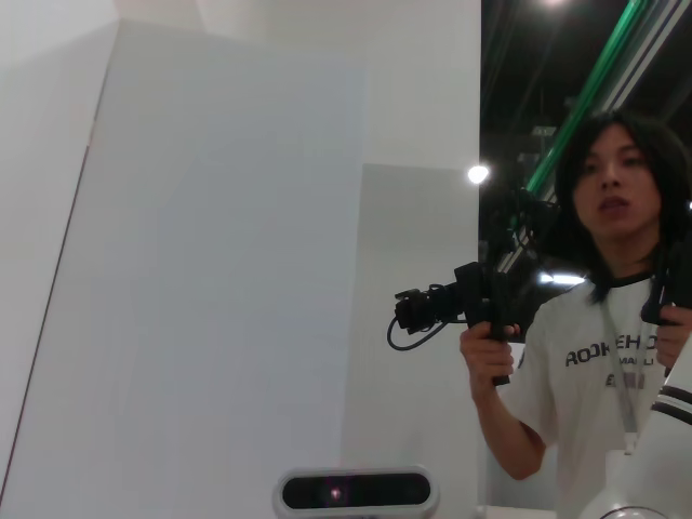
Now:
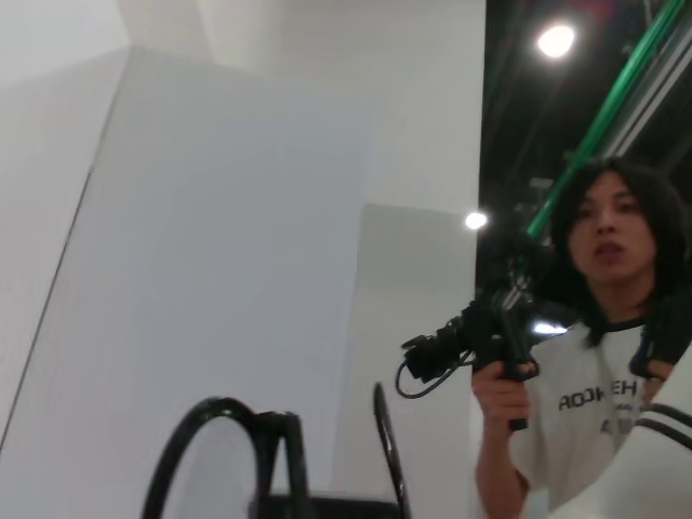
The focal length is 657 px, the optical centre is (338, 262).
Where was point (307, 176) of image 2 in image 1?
[305, 146]
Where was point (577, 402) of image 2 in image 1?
[584, 358]
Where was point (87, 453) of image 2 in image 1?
[103, 432]
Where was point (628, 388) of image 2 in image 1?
[632, 342]
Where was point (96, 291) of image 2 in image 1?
[101, 272]
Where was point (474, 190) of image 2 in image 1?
[475, 144]
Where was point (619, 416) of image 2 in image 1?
[623, 370]
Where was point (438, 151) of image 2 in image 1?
[437, 106]
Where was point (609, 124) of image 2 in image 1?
[611, 68]
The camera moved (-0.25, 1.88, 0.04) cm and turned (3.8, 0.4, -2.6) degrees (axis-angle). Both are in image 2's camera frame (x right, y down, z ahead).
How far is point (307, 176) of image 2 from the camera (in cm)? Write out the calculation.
In image 1: (305, 146)
Lens distortion: small
With the camera's turn undone = (305, 146) rotated by (-3.8, -0.4, 2.6) degrees = (305, 189)
Shift in y = 189 - 176 = 13 px
Pixels from centre = 189 - 262 = -73 px
Depth = (focal length * move down - pixels from centre * move ahead) / shift = (657 * 1.88 - (-73) * 0.04) / 13 = (1235.16 - (-2.92)) / 13 = 1238.08 / 13 = 95.2 cm
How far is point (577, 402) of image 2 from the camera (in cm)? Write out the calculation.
In image 1: (584, 358)
Lens distortion: small
With the camera's turn undone = (584, 358) rotated by (-3.8, -0.4, 2.6) degrees = (576, 414)
Shift in y = 414 - 402 = 12 px
Pixels from centre = 414 - 262 = 152 px
Depth = (focal length * move down - pixels from centre * move ahead) / shift = (657 * 1.88 - 152 * 0.04) / 12 = (1235.16 - 6.08) / 12 = 1229.08 / 12 = 102.4 cm
